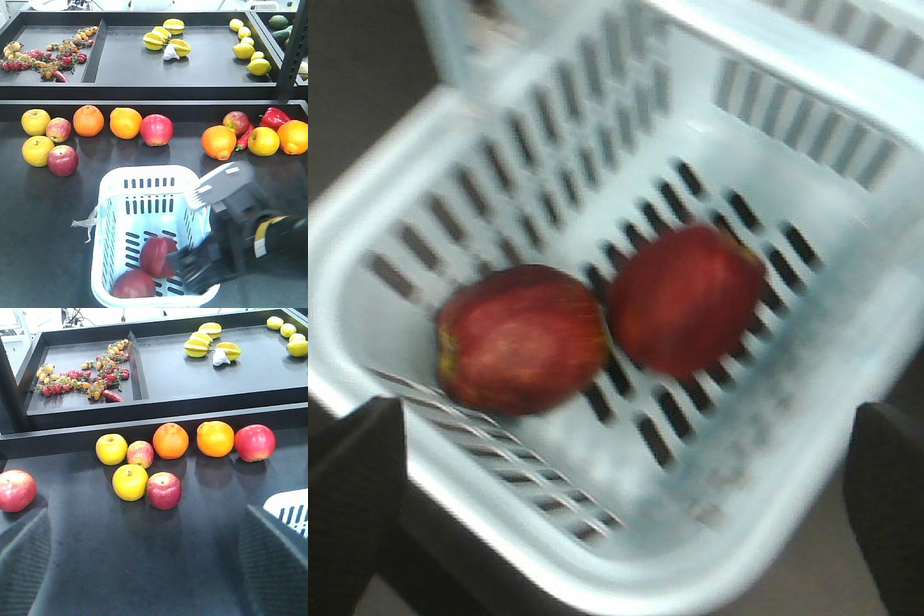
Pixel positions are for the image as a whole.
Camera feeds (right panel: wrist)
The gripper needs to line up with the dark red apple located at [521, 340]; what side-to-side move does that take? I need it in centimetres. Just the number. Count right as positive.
-4.9
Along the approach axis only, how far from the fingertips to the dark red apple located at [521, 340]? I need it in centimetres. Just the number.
15.7
